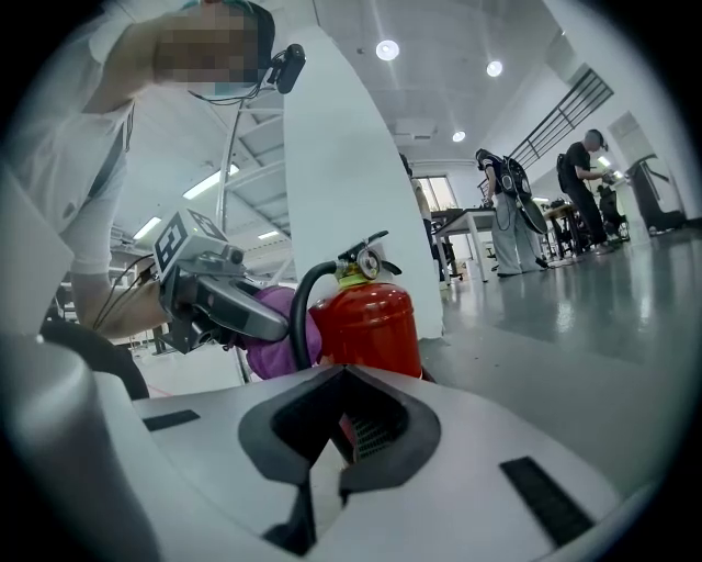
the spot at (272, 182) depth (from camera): 67.7 centimetres
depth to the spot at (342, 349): 14.1 centimetres
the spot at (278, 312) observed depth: 14.4 centimetres
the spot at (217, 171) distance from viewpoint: 175.8 centimetres
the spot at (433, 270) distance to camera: 26.5 centimetres
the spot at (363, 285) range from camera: 16.6 centimetres
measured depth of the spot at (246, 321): 12.6 centimetres
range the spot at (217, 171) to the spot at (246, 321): 292.5 centimetres
